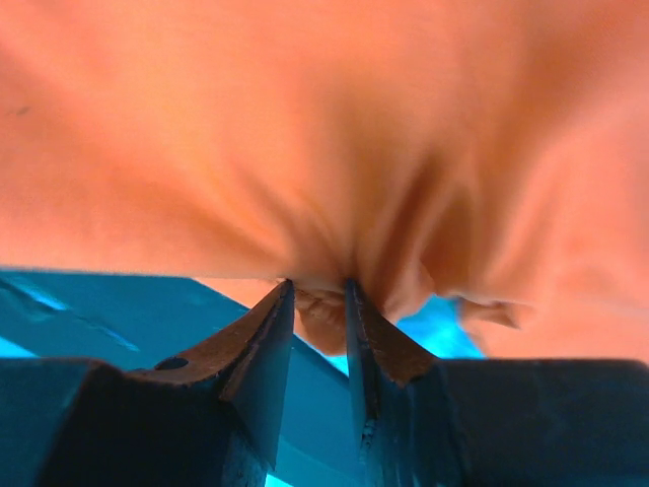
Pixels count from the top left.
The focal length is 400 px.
How far away from the viewer does pixel x=481, y=71 sit? Answer: 98mm
Pixel x=211, y=186 and pixel x=125, y=250: distance? Answer: 40mm
Please determine how far apart pixel x=43, y=296 and pixel x=481, y=71 are. Answer: 185mm
Please report the distance between the lens and pixel x=211, y=186. Answer: 125mm
What's the front-to-back distance from pixel x=260, y=251 to pixel x=43, y=296, relative to the camera? Answer: 31mm
Depth of pixel x=125, y=250 from the viewer? Answer: 136mm
depth of pixel x=590, y=273 Answer: 127mm
does the camera sit more than 200mm from pixel x=630, y=191
(Y/N) Answer: N
